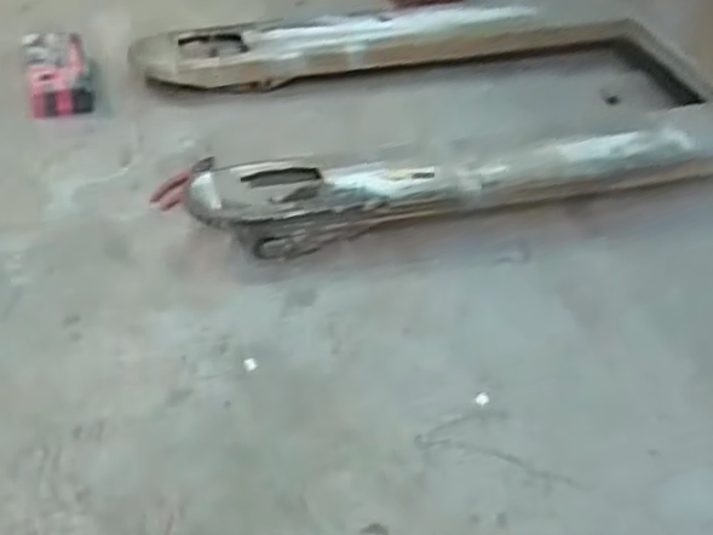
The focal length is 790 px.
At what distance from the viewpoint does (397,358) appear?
147.4cm

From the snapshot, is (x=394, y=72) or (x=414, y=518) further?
(x=394, y=72)

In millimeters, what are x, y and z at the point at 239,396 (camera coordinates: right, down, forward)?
(-200, 220, 1343)

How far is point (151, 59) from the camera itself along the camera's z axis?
1.79 meters

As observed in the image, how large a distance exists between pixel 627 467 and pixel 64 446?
3.189ft

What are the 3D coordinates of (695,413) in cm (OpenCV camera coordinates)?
(59.8, 27.4, 157.3)

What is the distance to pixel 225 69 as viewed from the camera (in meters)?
1.82

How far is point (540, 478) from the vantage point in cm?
133.8

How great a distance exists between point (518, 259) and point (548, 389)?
1.035 ft

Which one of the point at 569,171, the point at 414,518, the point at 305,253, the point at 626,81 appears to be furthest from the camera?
the point at 626,81

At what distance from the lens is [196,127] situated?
1.78 m

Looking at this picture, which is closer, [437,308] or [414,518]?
[414,518]

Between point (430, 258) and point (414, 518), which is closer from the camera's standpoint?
point (414, 518)

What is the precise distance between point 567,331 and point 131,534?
85.3 cm

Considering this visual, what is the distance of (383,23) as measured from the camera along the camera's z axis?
6.528 feet

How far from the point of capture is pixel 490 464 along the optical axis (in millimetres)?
1346

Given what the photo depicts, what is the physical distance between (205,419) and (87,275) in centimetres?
41.9

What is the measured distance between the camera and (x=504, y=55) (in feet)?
7.33

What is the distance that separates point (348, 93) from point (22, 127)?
0.79 meters

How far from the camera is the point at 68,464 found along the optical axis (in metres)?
1.18

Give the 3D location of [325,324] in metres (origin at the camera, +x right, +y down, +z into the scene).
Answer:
(-0.061, 0.109, 1.503)

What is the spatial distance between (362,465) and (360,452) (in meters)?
0.03

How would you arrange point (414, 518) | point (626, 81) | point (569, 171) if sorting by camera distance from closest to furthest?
point (414, 518), point (569, 171), point (626, 81)
